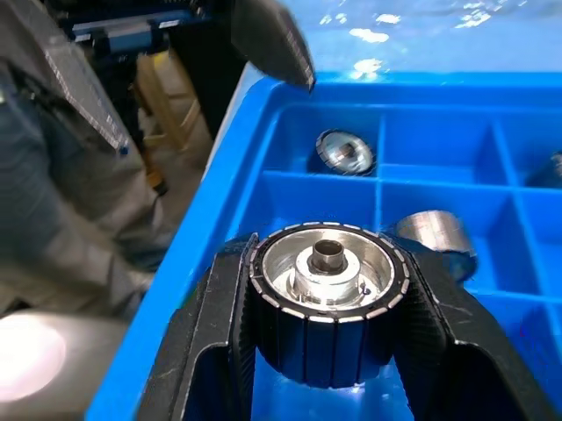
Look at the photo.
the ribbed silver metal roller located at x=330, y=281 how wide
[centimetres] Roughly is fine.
3
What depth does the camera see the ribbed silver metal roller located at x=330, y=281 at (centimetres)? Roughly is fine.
7
